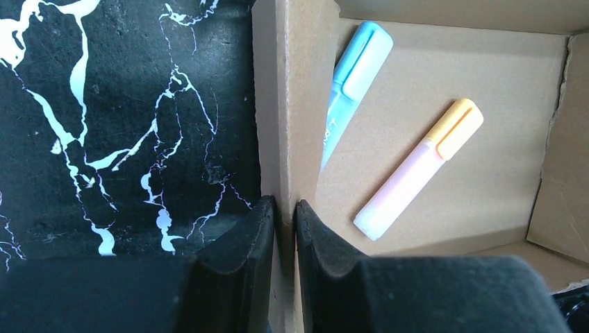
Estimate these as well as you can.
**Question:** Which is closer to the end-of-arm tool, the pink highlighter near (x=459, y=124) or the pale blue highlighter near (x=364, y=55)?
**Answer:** The pale blue highlighter.

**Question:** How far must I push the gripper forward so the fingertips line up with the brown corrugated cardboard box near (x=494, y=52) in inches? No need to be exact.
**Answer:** 5 inches.

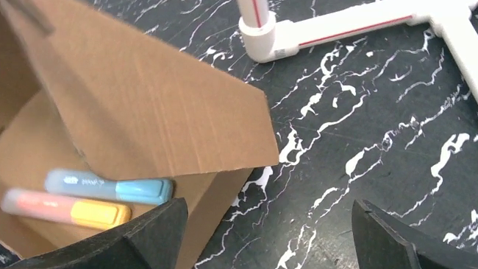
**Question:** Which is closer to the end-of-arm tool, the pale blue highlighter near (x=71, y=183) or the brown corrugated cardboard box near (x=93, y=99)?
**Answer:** The brown corrugated cardboard box.

